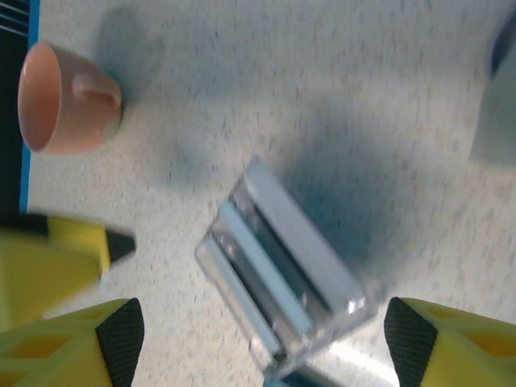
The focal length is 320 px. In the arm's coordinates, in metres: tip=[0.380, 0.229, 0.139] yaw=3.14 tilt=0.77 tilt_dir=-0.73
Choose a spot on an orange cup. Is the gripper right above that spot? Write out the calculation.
Orange cup: pixel (68, 101)
Going straight down, the gripper lands at: (344, 273)
Error right in the image ≈ -0.271 m
Error up in the image ≈ 0.133 m
Image right, in the arm's axes = (cos(yaw), sin(yaw)) = (cos(3.14), sin(3.14)) = (-1.000, 0.002)
Image up, in the arm's axes = (-sin(yaw), cos(yaw)) = (-0.002, -1.000)
Move = error right × image right + error up × image up = -0.271 × (-1.000, 0.002) + 0.133 × (-0.002, -1.000) = (0.271, -0.134) m
New position = tip + move = (0.380, 0.229) + (0.271, -0.134) = (0.651, 0.095) m
Distance to move = √(0.271² + (-0.134)²) = 0.302 m
Lined up (within 0.02 m)? 0.302 ≥ 0.02, so no
